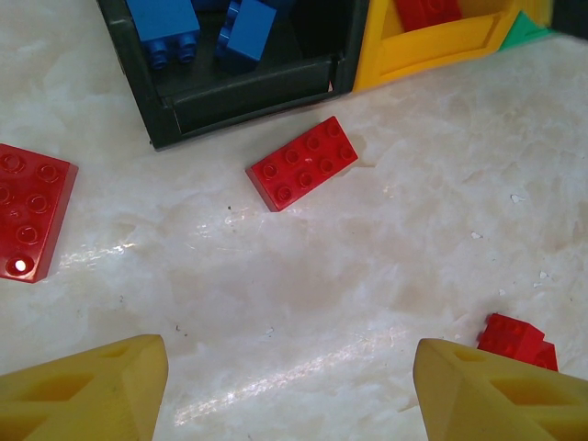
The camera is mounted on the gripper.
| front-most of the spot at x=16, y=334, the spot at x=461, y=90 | spot at x=16, y=334 |
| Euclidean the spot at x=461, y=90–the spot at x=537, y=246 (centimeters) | 14.8 |
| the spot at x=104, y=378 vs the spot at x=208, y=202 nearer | spot at x=104, y=378 |
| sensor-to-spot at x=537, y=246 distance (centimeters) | 30.6 |
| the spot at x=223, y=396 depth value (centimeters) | 22.6 |
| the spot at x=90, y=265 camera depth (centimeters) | 20.3 |
